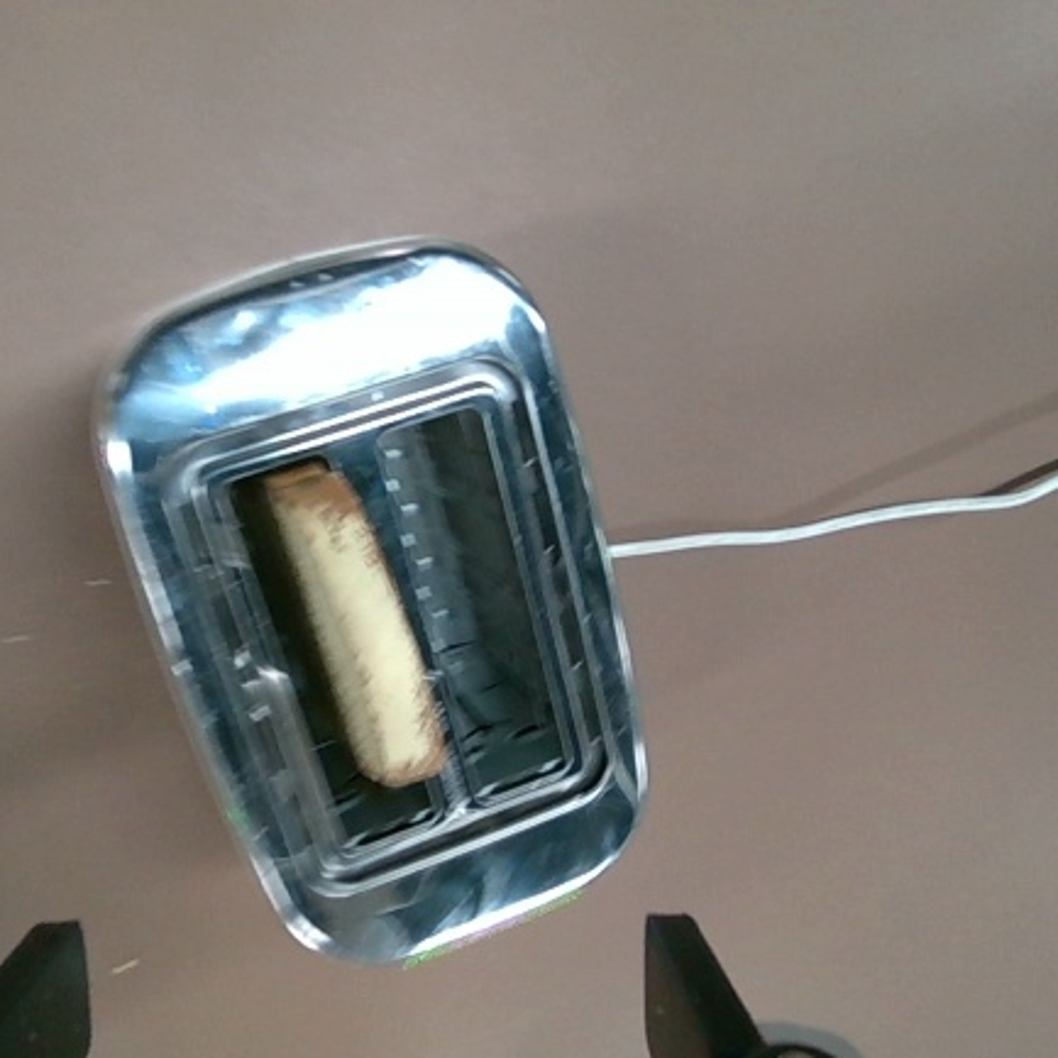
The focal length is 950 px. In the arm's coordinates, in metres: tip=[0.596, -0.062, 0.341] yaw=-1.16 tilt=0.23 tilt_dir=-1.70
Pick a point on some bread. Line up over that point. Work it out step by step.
Bread: pixel (353, 626)
Going straight down, the gripper lands at: (298, 658)
Offset right in the image ≈ 0.017 m
Offset up in the image ≈ 0.014 m
Image right, in the arm's axes = (cos(yaw), sin(yaw)) = (cos(-1.16), sin(-1.16)) = (0.399, -0.917)
Image up, in the arm's axes = (-sin(yaw), cos(yaw)) = (0.917, 0.399)
Move = offset right × image right + offset up × image up = 0.017 × (0.399, -0.917) + 0.014 × (0.917, 0.399) = (0.020, -0.010) m
New position = tip + move = (0.596, -0.062) + (0.020, -0.010) = (0.616, -0.072) m
Length of the move = √(0.020² + (-0.010)²) = 0.022 m
Lined up before the move (within 0.02 m)? 0.022 ≥ 0.02, so no
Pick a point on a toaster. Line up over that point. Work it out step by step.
Toaster: pixel (353, 309)
Going straight down, the gripper lands at: (298, 658)
Offset right in the image ≈ 0.021 m
Offset up in the image ≈ 0.113 m
Image right, in the arm's axes = (cos(yaw), sin(yaw)) = (cos(-1.16), sin(-1.16)) = (0.399, -0.917)
Image up, in the arm's axes = (-sin(yaw), cos(yaw)) = (0.917, 0.399)
Move = offset right × image right + offset up × image up = 0.021 × (0.399, -0.917) + 0.113 × (0.917, 0.399) = (0.112, 0.026) m
New position = tip + move = (0.596, -0.062) + (0.112, 0.026) = (0.708, -0.036) m
Length of the move = √(0.112² + 0.026²) = 0.115 m
Lined up before the move (within 0.02 m)? 0.115 ≥ 0.02, so no
